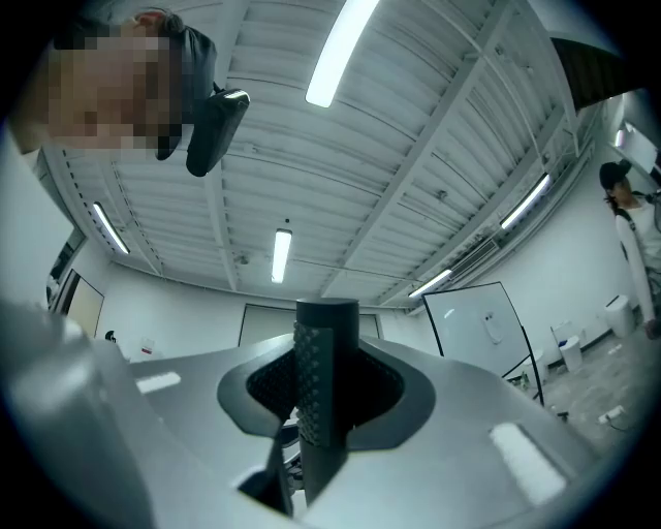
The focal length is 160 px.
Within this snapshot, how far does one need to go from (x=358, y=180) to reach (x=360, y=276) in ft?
6.681

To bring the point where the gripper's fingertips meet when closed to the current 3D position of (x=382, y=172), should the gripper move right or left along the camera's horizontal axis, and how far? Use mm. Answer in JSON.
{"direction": "right", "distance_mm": 576}

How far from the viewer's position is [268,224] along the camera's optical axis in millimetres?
2014

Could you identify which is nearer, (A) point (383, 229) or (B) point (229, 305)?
(A) point (383, 229)

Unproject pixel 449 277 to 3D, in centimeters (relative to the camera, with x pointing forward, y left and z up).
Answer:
(318.4, -282.0, -47.2)

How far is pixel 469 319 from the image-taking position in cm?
104.5

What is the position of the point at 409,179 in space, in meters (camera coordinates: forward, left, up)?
(1.416, -0.807, 0.808)

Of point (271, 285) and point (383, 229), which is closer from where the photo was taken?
point (383, 229)

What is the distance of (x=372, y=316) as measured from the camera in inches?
168.12

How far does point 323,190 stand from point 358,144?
0.626 metres

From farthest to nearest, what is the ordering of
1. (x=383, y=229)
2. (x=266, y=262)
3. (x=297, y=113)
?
(x=266, y=262) > (x=383, y=229) > (x=297, y=113)

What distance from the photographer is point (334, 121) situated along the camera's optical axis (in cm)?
115.1

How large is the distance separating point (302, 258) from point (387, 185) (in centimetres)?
172.8

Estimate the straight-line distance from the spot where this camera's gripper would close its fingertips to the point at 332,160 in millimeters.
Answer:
1698

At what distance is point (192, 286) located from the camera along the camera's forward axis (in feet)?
9.508

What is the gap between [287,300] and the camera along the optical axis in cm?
362.8

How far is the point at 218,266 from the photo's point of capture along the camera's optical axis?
263.2 cm

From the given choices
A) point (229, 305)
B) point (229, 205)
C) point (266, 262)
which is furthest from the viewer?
point (229, 305)

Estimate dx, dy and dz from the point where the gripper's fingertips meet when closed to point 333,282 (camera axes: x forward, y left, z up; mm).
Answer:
(2828, -43, -420)

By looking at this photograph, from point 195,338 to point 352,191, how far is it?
12.717 ft

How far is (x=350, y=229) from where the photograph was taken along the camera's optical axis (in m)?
2.203

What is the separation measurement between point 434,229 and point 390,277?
4.652ft

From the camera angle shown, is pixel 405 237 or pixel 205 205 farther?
pixel 405 237

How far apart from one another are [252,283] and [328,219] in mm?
2300

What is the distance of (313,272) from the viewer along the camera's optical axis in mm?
2995

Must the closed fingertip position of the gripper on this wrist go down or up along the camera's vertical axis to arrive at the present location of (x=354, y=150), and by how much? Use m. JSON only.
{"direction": "up", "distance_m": 1.123}

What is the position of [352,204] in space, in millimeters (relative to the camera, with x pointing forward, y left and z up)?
(1872, -267, 665)
